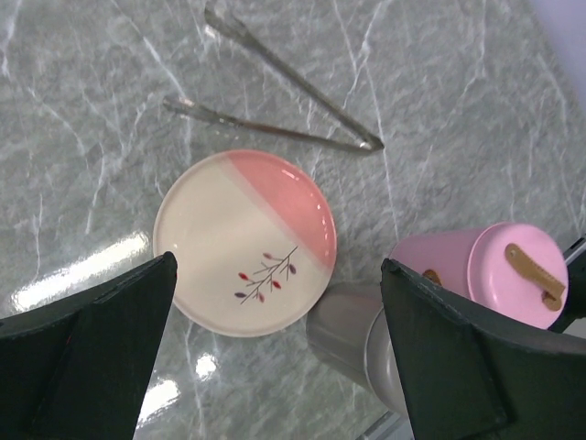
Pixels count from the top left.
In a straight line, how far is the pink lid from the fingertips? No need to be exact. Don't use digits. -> two hundred sixty-four millimetres
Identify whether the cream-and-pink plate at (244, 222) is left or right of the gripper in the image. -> left
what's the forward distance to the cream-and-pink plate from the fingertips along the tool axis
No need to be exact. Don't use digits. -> one hundred seventy-nine millimetres
